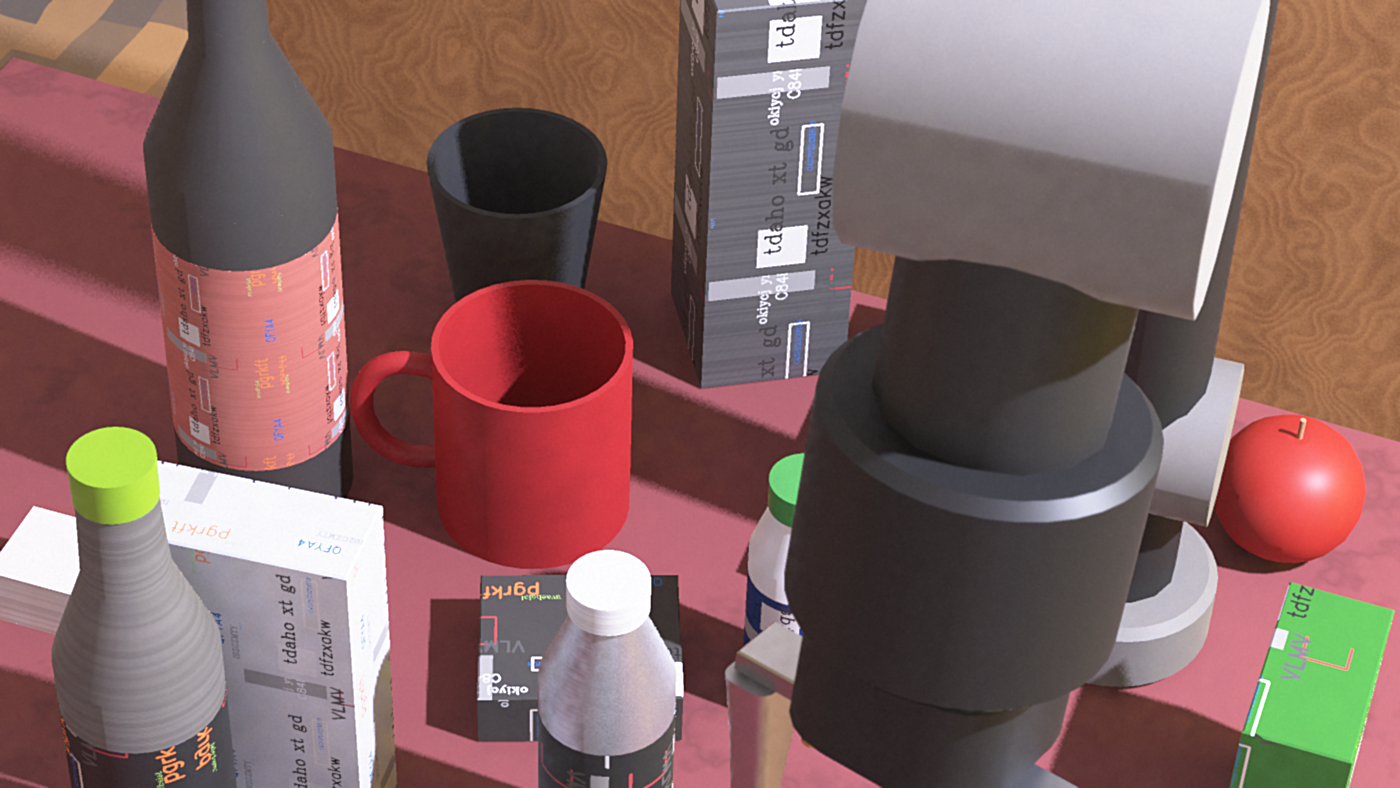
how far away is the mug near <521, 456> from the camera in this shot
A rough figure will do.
4 ft.
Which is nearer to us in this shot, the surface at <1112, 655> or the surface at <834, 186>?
The surface at <834, 186>.
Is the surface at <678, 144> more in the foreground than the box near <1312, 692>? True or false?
False.
